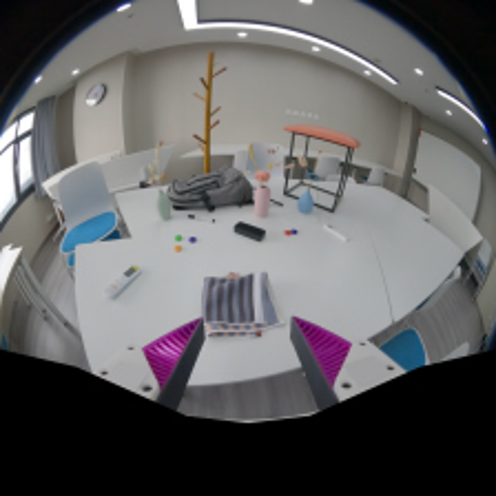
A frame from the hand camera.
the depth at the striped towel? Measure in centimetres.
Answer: 52.3 cm
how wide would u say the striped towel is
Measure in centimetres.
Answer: 20.0 cm
